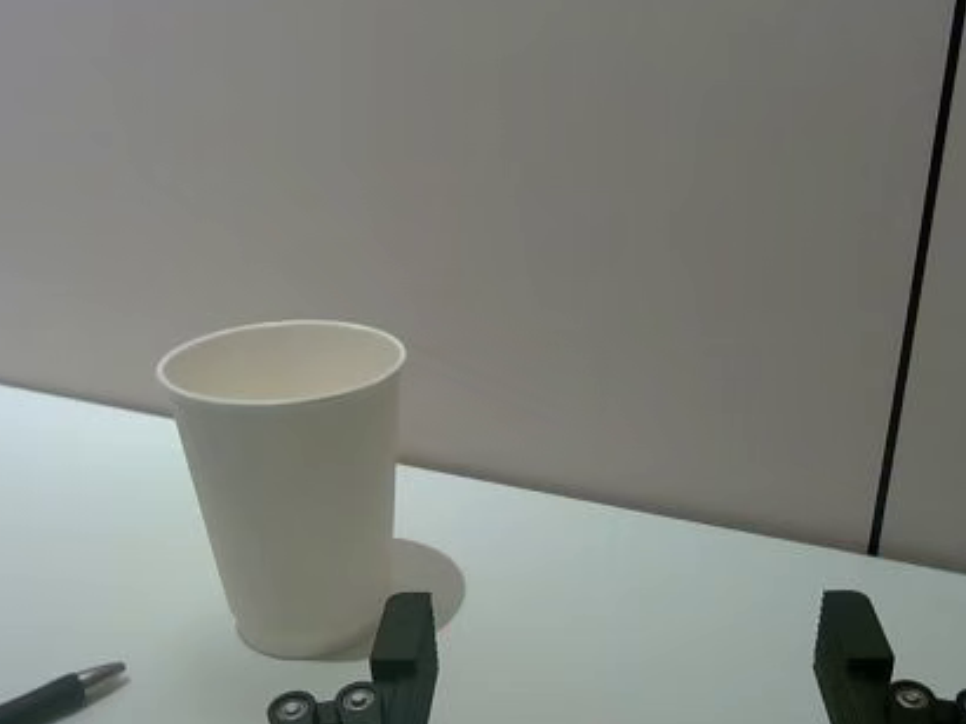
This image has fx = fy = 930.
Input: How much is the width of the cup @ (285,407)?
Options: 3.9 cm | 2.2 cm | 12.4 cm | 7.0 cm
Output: 7.0 cm
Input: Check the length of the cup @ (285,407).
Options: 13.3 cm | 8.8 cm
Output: 13.3 cm
